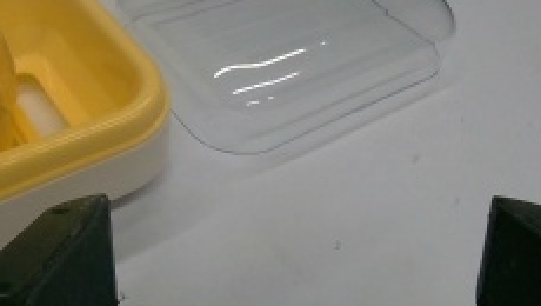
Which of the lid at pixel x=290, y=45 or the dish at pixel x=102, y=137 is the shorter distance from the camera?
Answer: It looks like the dish is nearer.
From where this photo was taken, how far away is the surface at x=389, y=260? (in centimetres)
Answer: 16 centimetres.
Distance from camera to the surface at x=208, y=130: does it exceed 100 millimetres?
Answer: Yep
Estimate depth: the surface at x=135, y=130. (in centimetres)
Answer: I'd estimate 14 centimetres.
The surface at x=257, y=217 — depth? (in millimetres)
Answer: Close to 165 millimetres.
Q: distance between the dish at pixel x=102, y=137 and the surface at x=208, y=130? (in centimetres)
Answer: It's about 6 centimetres.
